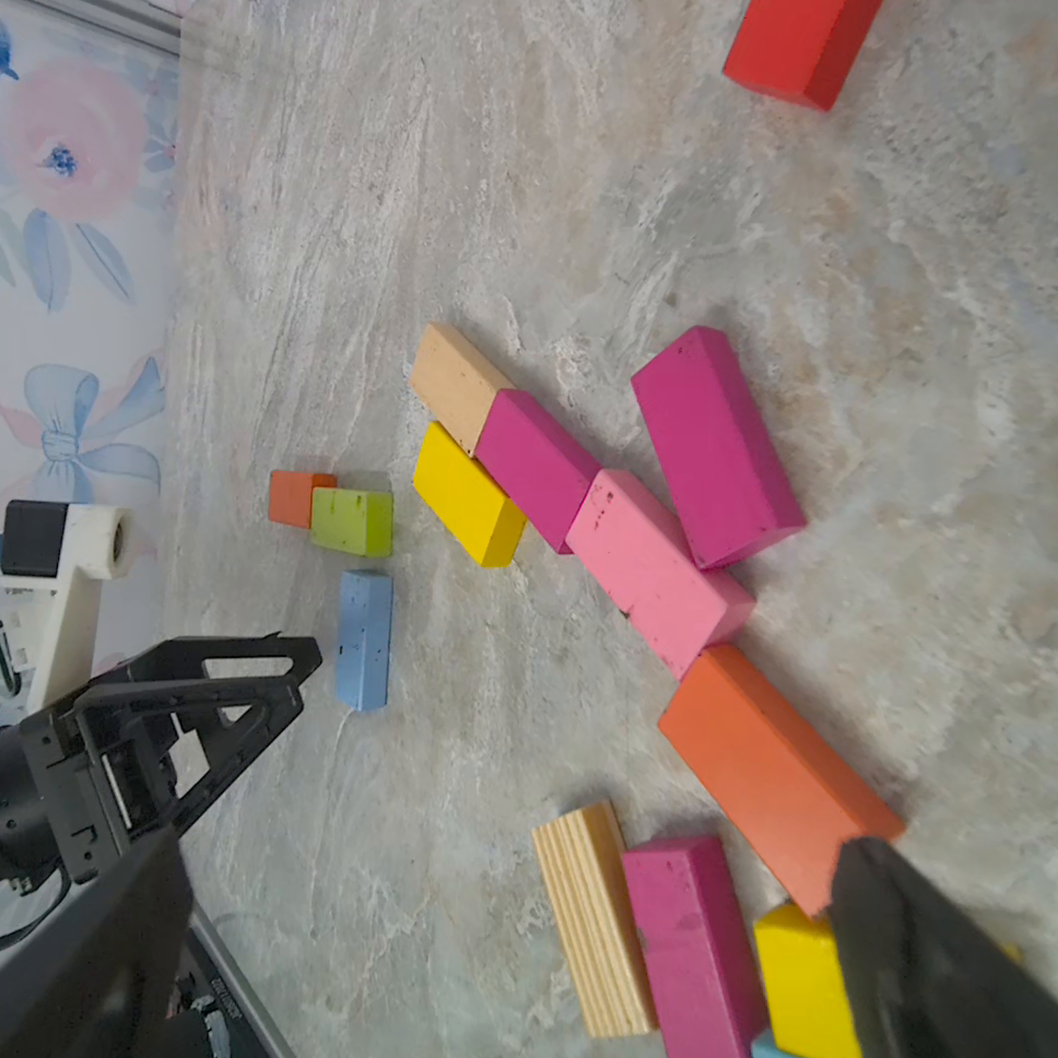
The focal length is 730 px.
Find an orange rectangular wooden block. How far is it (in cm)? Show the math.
Position in the image: (783, 785)
Edge pixels: (727, 816), (816, 732)
Size in the image = √((816 − 727)² + (816 − 732)²) = 122 px
Actual size ≈ 3.3 cm
Depth = focal length × actual size / size in the image = 730 × 3.3 / 122 = 19.7 cm
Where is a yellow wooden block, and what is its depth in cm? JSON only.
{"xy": [455, 484], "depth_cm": 30.7}
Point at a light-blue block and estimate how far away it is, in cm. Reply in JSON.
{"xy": [367, 589], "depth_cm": 35.7}
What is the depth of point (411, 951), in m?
0.34
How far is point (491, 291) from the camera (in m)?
0.32
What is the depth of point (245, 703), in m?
0.30
